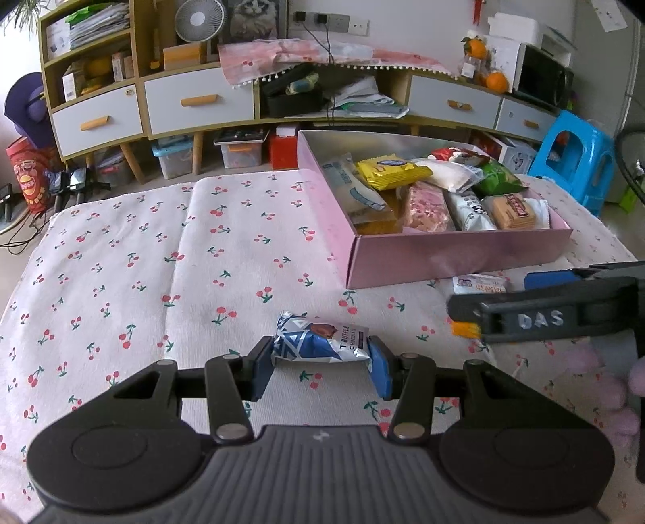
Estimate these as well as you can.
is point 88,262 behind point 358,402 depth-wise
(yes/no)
yes

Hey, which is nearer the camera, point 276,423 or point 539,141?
point 276,423

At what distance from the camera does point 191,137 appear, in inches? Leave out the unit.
31.0

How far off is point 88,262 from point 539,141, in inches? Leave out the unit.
60.0

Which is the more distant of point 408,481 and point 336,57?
point 336,57

